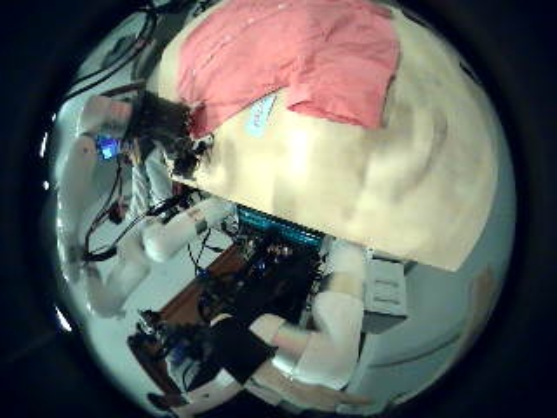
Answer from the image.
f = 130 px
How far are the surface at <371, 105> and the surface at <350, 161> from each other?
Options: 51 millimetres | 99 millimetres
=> 99 millimetres
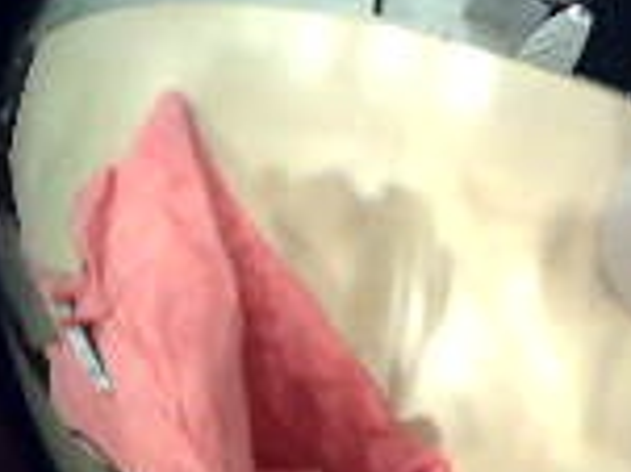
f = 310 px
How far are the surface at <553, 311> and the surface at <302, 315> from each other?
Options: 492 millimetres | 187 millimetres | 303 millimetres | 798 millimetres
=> 187 millimetres
